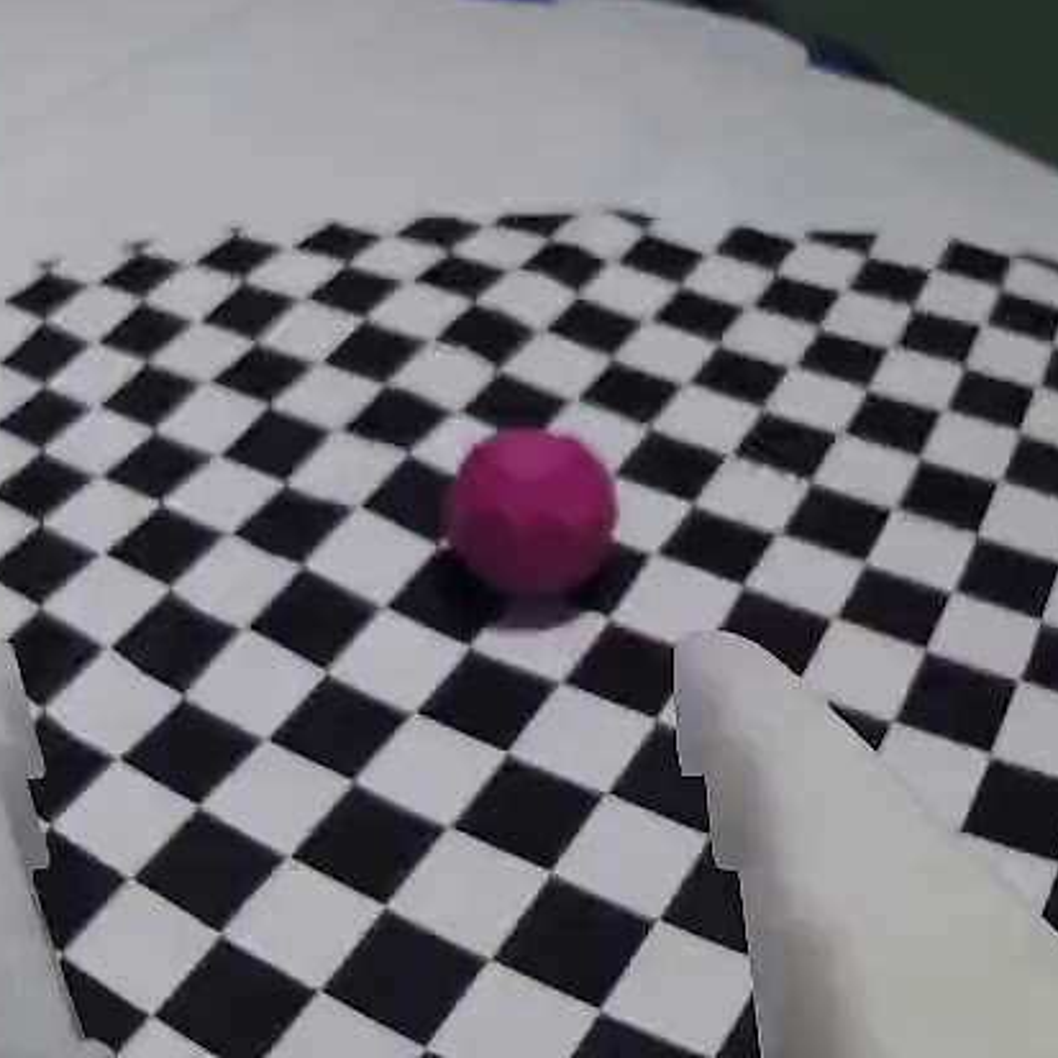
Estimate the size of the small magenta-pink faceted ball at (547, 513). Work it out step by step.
Real size: about 3.2 cm
Opposite edges: (447, 513), (616, 513)
Apparent size = 616 - 447 = 169 px
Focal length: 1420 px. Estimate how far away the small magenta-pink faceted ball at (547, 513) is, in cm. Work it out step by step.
Distance from the camera = focal length * real size / apparent size = 1420 * 3.2 / 169 = 26.9 cm
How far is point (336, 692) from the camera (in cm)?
26.0
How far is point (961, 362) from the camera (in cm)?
34.7
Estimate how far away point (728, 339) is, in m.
0.355
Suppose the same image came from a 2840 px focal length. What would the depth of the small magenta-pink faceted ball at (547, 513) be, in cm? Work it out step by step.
Distance from the camera = focal length * real size / apparent size = 2840 * 3.2 / 169 = 53.8 cm
